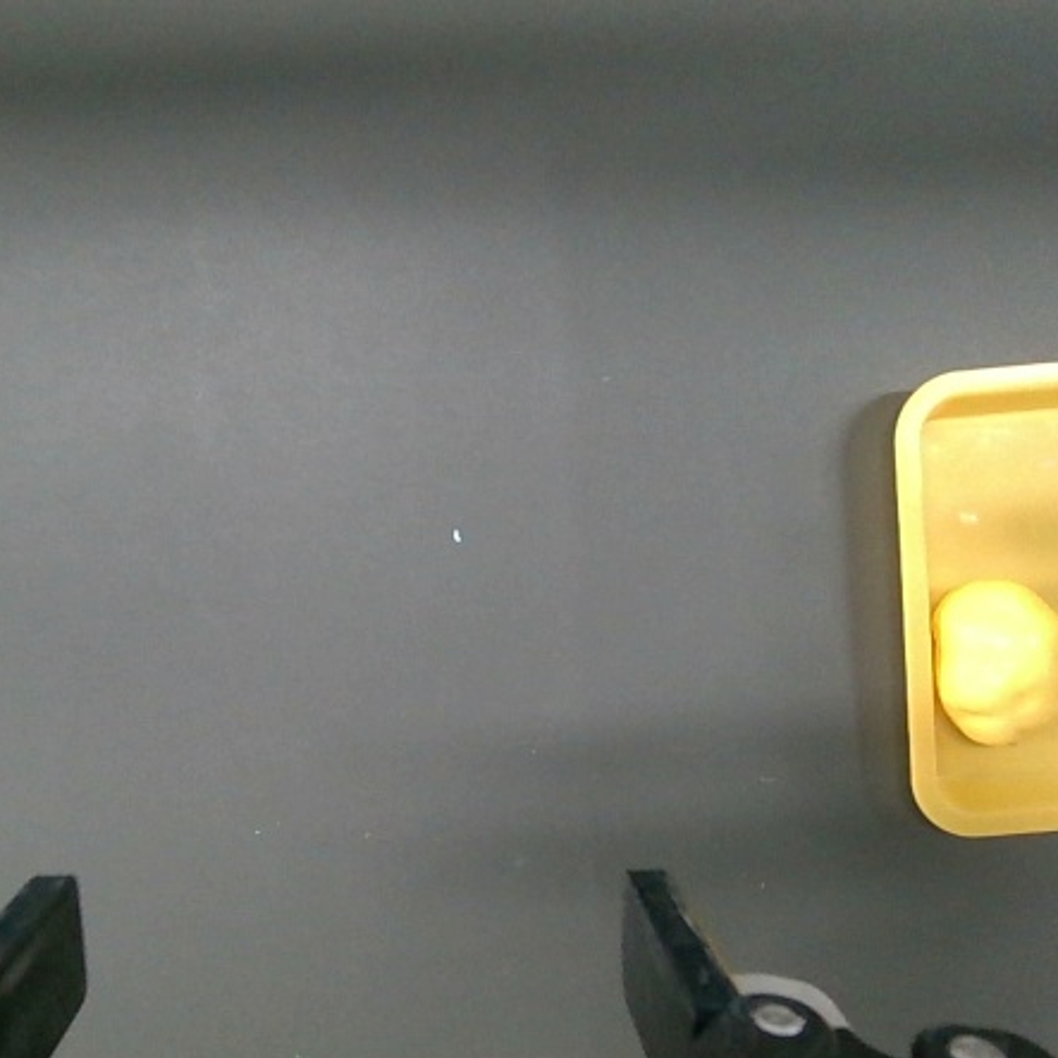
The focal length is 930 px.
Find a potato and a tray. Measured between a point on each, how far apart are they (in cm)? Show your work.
Potato: at (1001, 660), depth: about 49.3 cm
Tray: at (1052, 395), depth: about 52.1 cm
Difference in the image plane: about 15.6 cm
Depth difference = 52.1 - 49.3 = 2.8 cm
Total distance = sqrt(difference in the image plane^2 + depth difference^2) = sqrt(15.6^2 + 2.8^2) = 15.8 cm
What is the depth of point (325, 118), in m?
0.53
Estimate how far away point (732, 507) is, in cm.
54.3
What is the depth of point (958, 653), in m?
0.50
